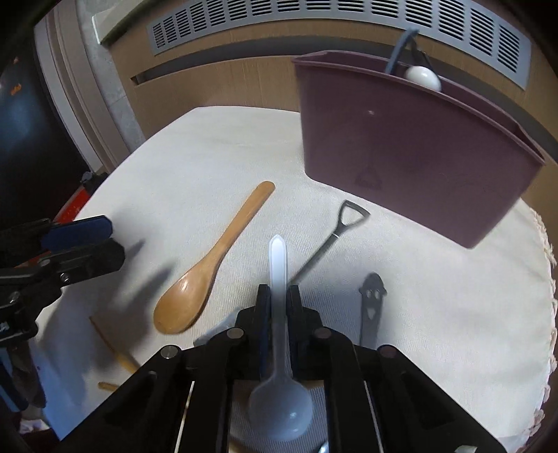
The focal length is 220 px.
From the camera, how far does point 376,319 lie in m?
0.115

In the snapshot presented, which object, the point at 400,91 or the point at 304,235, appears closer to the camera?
the point at 400,91

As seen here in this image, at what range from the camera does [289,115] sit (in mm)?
269

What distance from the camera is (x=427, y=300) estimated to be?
11.5 centimetres

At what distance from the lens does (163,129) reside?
0.295m

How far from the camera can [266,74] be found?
246 mm

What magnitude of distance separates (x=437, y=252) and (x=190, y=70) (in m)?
0.446

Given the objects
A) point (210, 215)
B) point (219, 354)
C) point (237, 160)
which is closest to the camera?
point (219, 354)

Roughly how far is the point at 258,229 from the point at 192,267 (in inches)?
2.25

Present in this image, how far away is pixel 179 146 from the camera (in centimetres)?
25.3

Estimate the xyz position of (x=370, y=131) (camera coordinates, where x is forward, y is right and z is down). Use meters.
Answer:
(0.118, 0.060, -0.069)

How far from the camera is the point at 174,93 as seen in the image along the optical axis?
33.7 cm

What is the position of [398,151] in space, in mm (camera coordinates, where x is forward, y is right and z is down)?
(117, 79, -56)

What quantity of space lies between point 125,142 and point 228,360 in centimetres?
66.1

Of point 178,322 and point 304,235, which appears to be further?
point 304,235

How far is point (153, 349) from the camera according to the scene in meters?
0.115

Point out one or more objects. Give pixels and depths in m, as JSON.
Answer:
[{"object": "bin", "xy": [412, 157], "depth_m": 0.113}, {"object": "white spoon", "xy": [279, 275], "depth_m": 0.136}]

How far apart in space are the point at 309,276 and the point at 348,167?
8.8 cm
